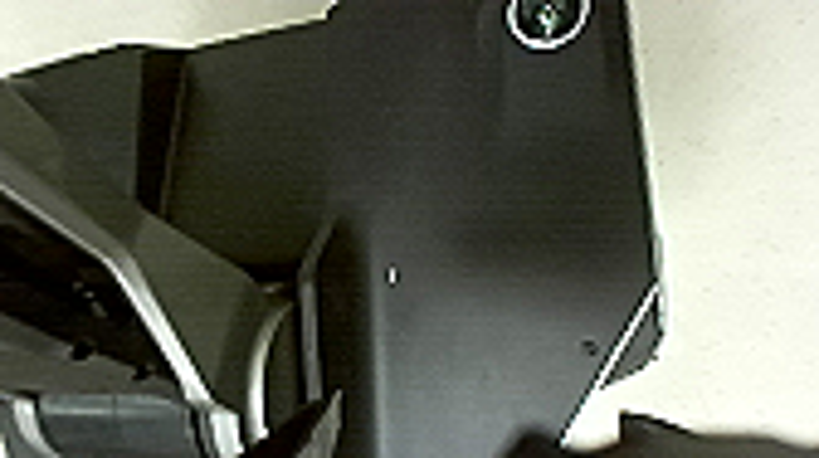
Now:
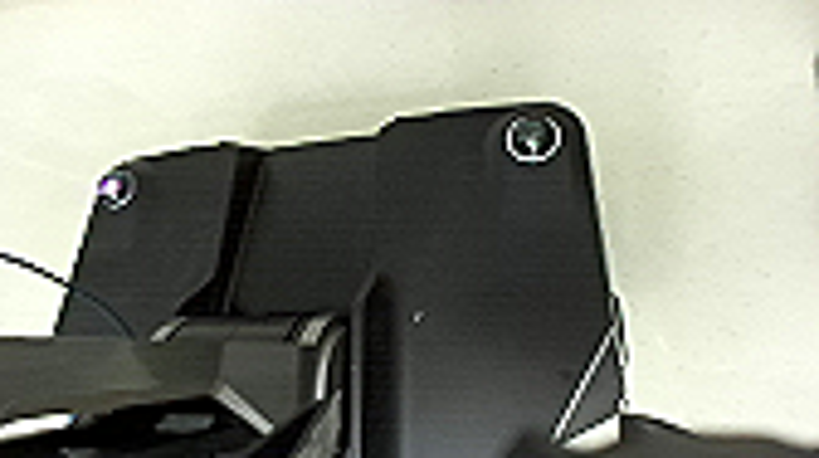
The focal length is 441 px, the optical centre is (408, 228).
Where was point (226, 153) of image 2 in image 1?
[128, 58]
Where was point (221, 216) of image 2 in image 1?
[130, 146]
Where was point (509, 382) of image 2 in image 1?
[515, 356]
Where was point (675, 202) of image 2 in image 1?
[718, 88]
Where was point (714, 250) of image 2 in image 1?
[761, 148]
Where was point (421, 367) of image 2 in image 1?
[401, 341]
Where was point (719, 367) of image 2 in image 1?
[752, 287]
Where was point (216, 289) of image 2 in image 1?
hidden
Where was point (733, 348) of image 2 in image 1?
[772, 264]
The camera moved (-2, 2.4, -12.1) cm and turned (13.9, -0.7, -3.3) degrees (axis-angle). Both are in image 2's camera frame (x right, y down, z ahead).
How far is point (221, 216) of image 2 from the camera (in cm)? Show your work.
In image 1: (130, 146)
Lens distortion: small
With the camera's turn undone = (130, 146) rotated by (-13.9, 0.7, 3.3) degrees = (145, 239)
Shift in x = 145 − 221 = -76 px
Pixels from centre = 145 − 408 = -263 px
Depth = (focal length × move right − pixels from centre × move ahead) ÷ shift = (441 × (-2) − (-263) × (-12.1)) ÷ (-76) = (-882 − 3182.3) ÷ (-76) = -4064.3 ÷ (-76) = 53.5 cm
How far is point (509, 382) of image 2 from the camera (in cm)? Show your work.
In image 1: (515, 356)
Lens distortion: small
With the camera's turn undone = (515, 356) rotated by (-13.9, 0.7, 3.3) degrees = (521, 491)
Shift in y = 491 − 382 = 109 px
Pixels from centre = 491 − 228 = 263 px
Depth = (focal length × move down − pixels from centre × move ahead) ÷ shift = (441 × 2.4 − 263 × (-12.1)) ÷ 109 = (1058.4 − (-3182.3)) ÷ 109 = 4240.7 ÷ 109 = 38.9 cm
